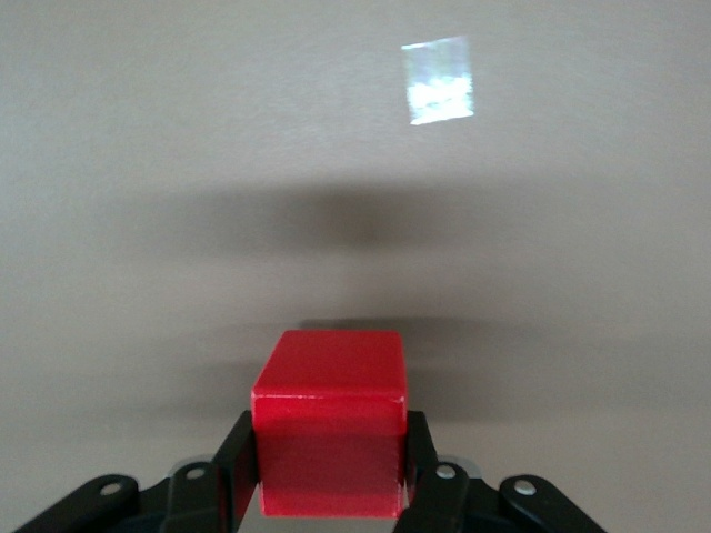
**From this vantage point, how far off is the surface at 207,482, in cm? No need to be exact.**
11 cm

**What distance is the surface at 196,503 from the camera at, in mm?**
98 mm

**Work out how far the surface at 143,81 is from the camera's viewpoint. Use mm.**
173 mm

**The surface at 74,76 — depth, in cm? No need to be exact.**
17 cm

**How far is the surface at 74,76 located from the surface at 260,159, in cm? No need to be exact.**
8 cm

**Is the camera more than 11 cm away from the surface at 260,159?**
yes

